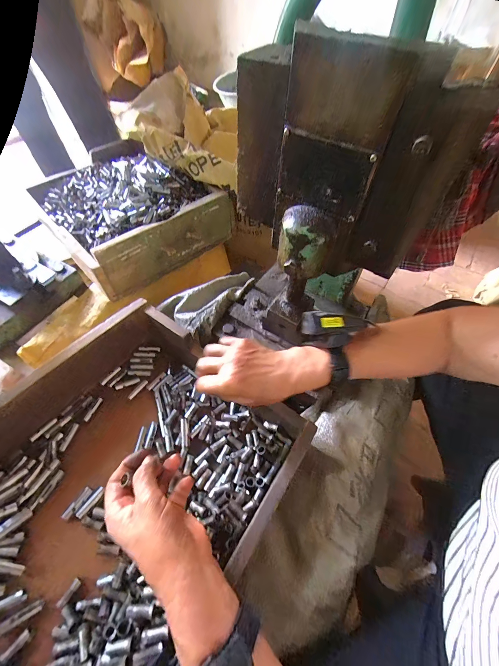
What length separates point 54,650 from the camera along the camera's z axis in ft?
0.869

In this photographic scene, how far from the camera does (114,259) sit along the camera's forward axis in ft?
1.698

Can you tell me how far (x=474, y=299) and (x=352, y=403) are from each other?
99.6 cm

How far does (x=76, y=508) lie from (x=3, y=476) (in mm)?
106

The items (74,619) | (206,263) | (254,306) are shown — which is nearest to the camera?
(74,619)

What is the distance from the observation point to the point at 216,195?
602mm

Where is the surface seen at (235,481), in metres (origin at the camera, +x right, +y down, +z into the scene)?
(-0.018, 0.192, 0.356)

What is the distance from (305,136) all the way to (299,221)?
0.239ft

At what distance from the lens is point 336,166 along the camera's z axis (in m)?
0.253

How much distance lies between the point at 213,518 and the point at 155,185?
62.0 cm

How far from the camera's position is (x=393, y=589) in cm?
42.5

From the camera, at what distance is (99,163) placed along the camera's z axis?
752 millimetres

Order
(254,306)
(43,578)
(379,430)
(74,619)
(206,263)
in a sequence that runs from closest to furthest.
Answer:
(74,619) → (43,578) → (379,430) → (254,306) → (206,263)

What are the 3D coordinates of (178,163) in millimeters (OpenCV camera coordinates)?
(-153, -364, 593)

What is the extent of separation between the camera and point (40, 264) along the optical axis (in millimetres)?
552

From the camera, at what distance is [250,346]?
348 mm

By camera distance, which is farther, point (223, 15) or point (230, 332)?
point (223, 15)

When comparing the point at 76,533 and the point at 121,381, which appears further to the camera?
the point at 121,381

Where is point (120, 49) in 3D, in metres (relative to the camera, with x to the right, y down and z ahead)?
(-0.655, -1.437, 1.395)

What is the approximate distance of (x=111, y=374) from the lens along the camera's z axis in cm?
43.7

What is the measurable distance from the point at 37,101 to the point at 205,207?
35.94 inches

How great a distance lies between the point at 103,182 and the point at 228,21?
3.659ft

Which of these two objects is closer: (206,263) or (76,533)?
(76,533)
